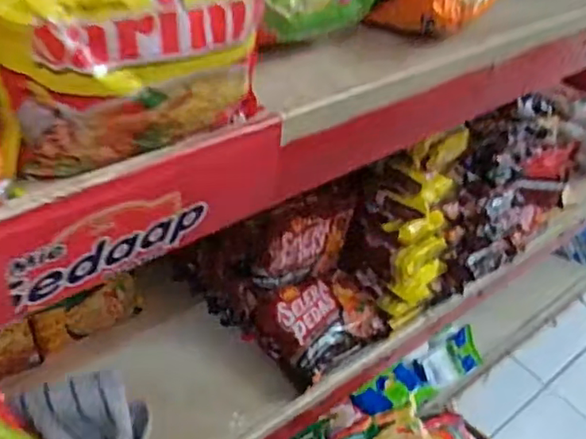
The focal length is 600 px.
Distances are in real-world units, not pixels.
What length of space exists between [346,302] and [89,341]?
1.032 ft

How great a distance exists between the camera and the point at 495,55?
1.495 feet

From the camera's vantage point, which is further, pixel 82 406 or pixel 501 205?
pixel 501 205

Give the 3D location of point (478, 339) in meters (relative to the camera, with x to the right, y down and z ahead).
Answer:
(0.441, 0.287, 1.457)

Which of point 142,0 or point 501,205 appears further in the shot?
point 501,205

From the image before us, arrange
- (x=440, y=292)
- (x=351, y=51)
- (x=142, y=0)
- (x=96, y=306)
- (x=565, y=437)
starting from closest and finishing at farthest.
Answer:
(x=142, y=0), (x=351, y=51), (x=96, y=306), (x=440, y=292), (x=565, y=437)

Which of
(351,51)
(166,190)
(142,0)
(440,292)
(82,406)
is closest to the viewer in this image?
(142,0)

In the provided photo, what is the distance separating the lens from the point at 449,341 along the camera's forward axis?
49.16 inches

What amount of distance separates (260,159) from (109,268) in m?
0.104

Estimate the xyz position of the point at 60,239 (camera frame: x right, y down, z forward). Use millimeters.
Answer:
(-108, 9, 271)

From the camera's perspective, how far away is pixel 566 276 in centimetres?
152.0

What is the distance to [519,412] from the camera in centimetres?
146.9

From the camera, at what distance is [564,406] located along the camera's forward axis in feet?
4.632

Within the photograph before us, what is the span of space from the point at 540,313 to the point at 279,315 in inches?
40.66

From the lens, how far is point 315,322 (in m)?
0.682

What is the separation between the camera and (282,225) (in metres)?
0.625

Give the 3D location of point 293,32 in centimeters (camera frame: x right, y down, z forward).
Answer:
(0.0, -11.7, 37.8)

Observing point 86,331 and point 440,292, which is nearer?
point 86,331

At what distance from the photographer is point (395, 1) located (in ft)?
1.428

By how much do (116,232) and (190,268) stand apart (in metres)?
0.486

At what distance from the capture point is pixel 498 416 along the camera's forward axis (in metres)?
1.496

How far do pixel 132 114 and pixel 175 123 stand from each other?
2.6cm

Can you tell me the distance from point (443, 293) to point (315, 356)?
0.764ft
